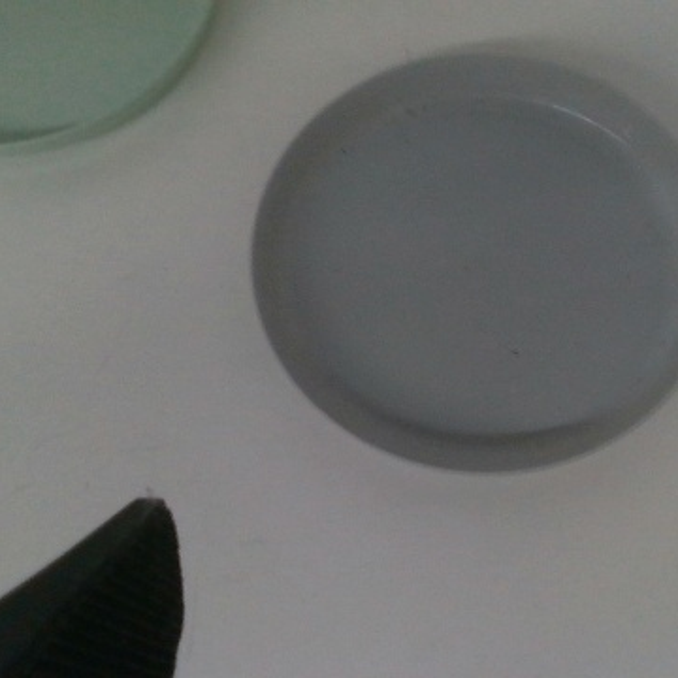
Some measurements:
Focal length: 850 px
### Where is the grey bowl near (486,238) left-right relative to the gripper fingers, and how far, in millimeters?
right by 35 millimeters

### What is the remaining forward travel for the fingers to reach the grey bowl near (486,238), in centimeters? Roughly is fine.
around 26 centimeters

